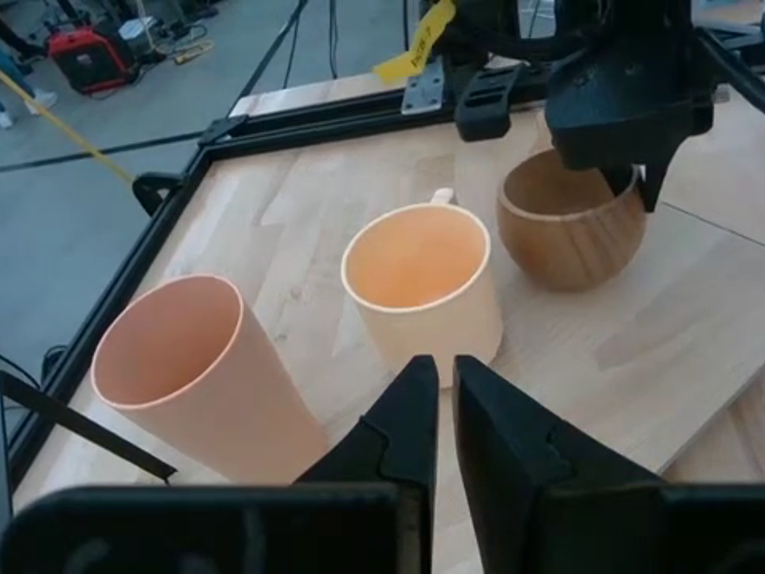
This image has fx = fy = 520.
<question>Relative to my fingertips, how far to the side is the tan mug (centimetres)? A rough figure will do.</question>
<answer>About 9 centimetres to the right.</answer>
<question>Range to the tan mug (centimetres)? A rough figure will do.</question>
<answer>Roughly 30 centimetres.</answer>
